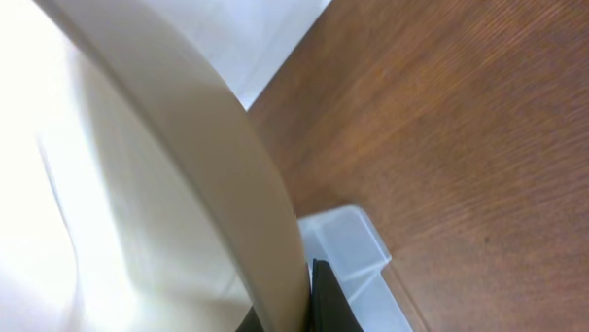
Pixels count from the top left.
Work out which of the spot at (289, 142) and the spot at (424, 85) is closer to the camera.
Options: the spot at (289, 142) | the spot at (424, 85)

the spot at (424, 85)

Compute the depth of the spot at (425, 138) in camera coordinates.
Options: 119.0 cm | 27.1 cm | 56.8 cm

27.1 cm

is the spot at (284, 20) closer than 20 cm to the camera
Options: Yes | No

No

